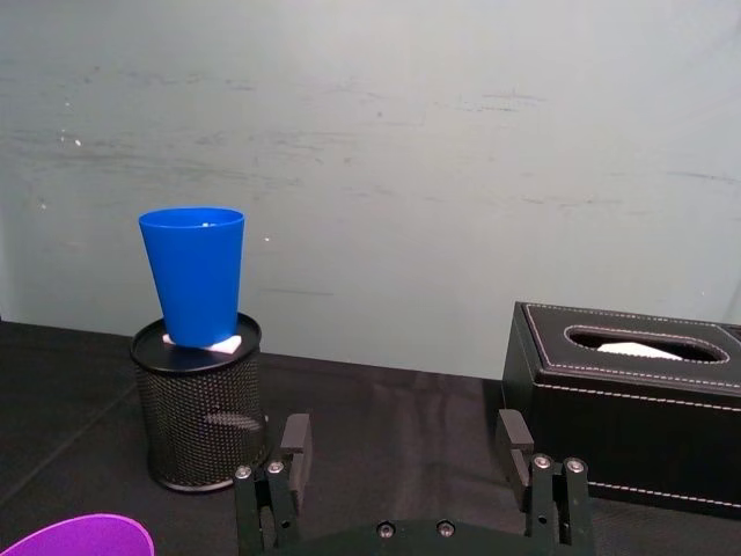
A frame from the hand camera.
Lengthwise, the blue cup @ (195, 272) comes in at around 9.5 centimeters.
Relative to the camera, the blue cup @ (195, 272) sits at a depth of 26.7 centimeters.
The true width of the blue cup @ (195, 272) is 5.1 centimeters.
